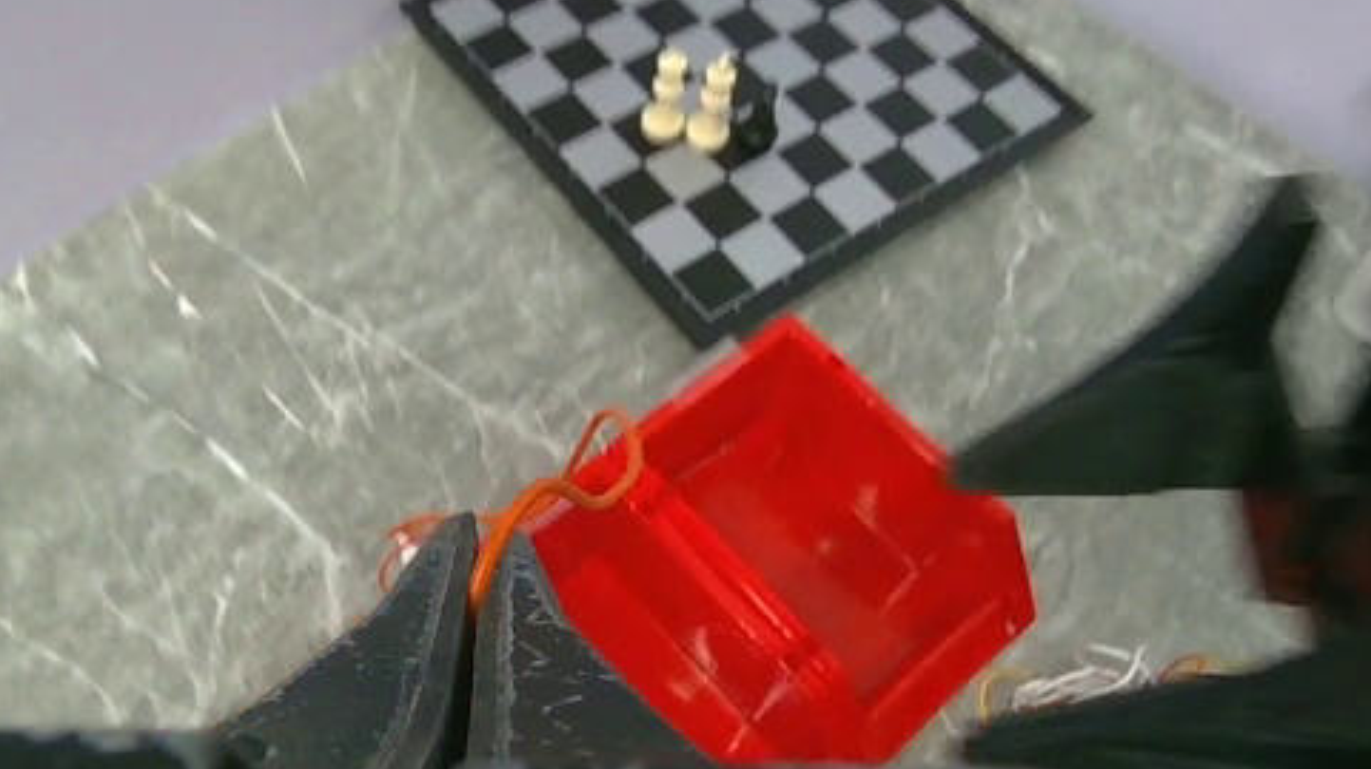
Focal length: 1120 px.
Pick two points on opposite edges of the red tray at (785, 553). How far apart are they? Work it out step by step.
Actual size ≈ 18.1 cm
Edge pixels: (647, 417), (931, 713)
Size in pixels = √((931 − 647)² + (713 − 417)²) = 410 px
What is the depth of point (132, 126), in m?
0.633
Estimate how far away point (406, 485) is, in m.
0.576
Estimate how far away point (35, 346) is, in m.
0.609
